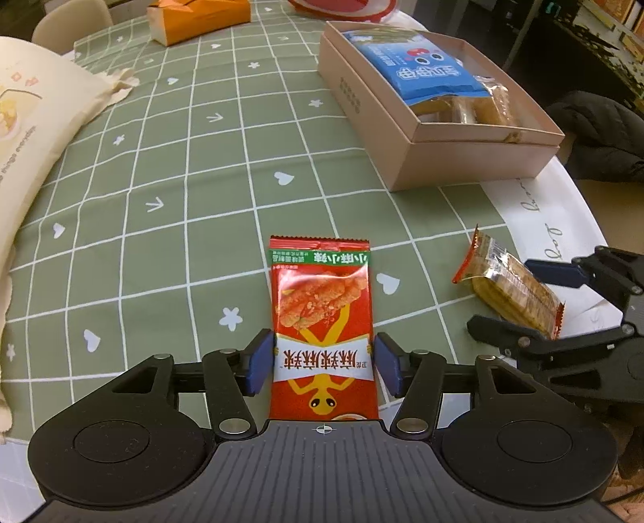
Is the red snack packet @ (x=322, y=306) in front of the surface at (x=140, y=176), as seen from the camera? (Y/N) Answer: Y.
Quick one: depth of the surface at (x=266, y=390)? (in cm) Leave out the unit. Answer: 14.5
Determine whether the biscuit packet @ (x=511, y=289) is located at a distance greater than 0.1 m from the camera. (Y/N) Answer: Y.
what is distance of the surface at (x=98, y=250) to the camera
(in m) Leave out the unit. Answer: 0.175
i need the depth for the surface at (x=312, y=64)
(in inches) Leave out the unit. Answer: 12.1
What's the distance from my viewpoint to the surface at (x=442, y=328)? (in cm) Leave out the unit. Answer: 17.8
